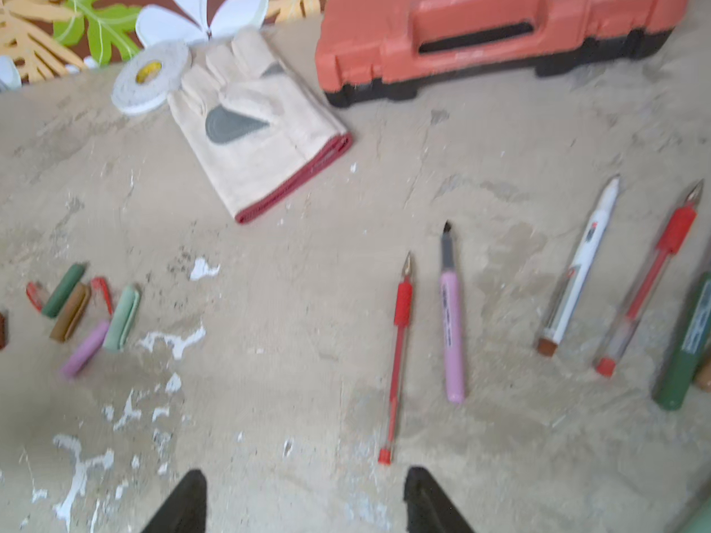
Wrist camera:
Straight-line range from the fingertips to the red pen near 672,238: 27 cm.
